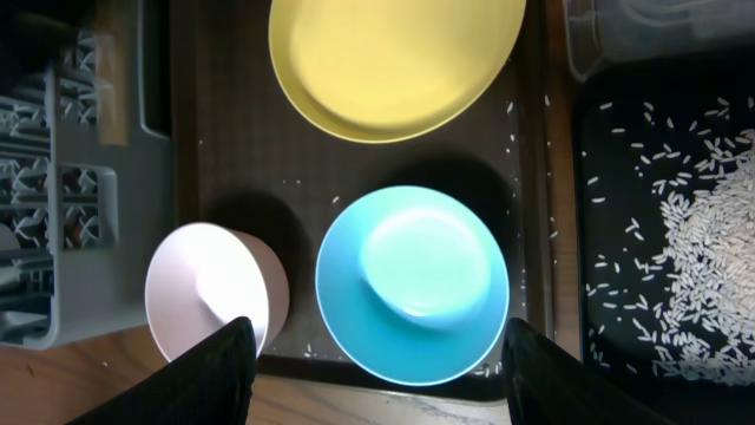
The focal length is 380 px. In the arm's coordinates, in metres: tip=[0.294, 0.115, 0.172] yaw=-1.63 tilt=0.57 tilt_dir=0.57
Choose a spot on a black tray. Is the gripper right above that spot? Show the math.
Black tray: at (271, 176)
Spot straight below the gripper: (466, 267)
Error right in the picture ≈ -0.158 m
Error up in the picture ≈ 0.067 m
Picture right, in the arm's axes = (cos(yaw), sin(yaw)) = (cos(-1.63), sin(-1.63)) = (-0.059, -0.998)
Picture up, in the arm's axes = (-sin(yaw), cos(yaw)) = (0.998, -0.059)
Move = error right * picture right + error up * picture up = -0.158 * (-0.059, -0.998) + 0.067 * (0.998, -0.059) = (0.076, 0.154) m
Target = tip + move = (0.294, 0.115) + (0.076, 0.154) = (0.370, 0.269) m
Length of the move = sqrt(0.076^2 + 0.154^2) = 0.172 m
Lined up (within 0.02 m)? 0.172 >= 0.02, so no
